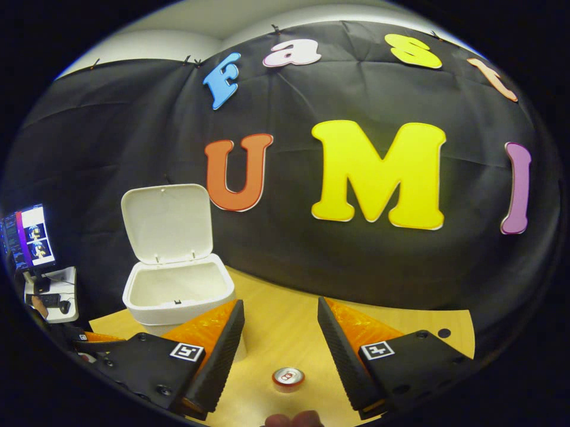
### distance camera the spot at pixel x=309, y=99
about 46.9 cm

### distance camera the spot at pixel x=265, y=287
about 68.9 cm

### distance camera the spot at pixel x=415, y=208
about 38.5 cm

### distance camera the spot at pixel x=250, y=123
about 56.1 cm

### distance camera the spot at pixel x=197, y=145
about 66.6 cm

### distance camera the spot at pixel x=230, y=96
about 57.3 cm

